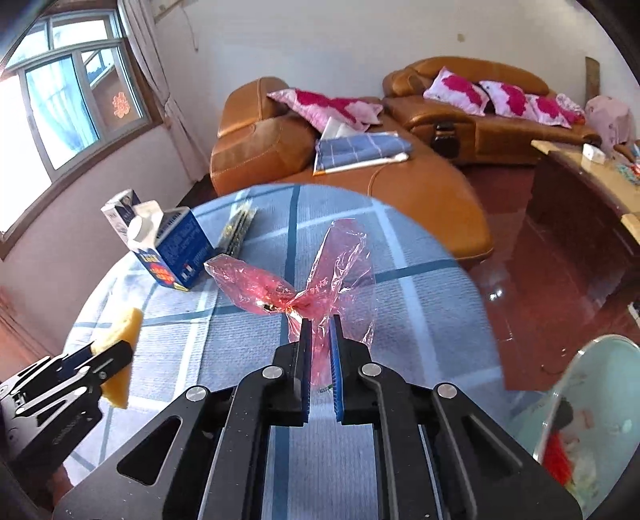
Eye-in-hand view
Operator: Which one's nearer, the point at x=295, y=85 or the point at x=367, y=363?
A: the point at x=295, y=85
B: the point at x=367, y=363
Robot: B: the point at x=367, y=363
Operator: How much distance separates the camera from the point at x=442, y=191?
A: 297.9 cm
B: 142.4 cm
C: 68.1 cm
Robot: C: 68.1 cm
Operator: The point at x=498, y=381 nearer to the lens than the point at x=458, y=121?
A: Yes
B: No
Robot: A: Yes
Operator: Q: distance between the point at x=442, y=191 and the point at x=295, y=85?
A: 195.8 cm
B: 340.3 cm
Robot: A: 195.8 cm
